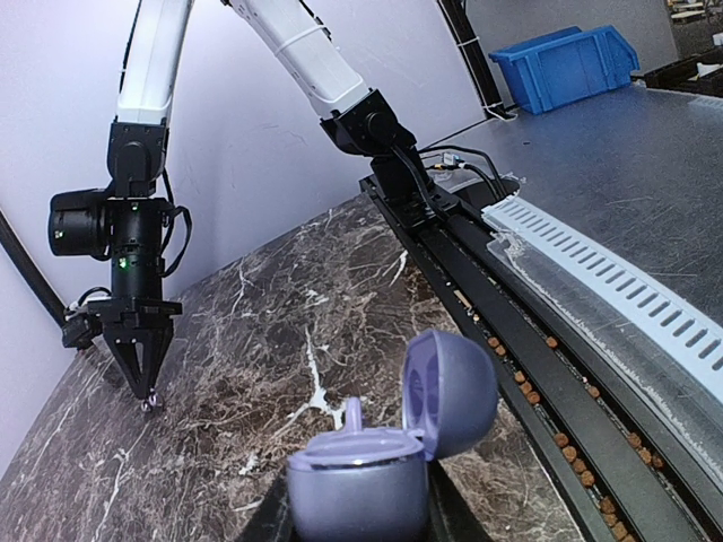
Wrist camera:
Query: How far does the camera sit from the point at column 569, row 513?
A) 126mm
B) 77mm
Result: A) 126mm
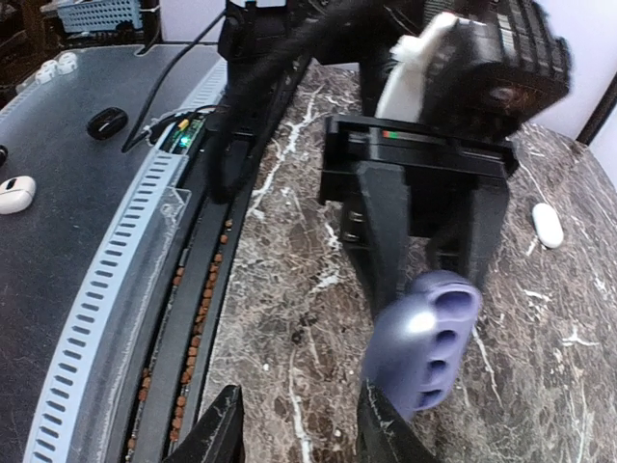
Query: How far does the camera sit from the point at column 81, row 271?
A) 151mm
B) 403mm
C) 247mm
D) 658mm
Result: C) 247mm
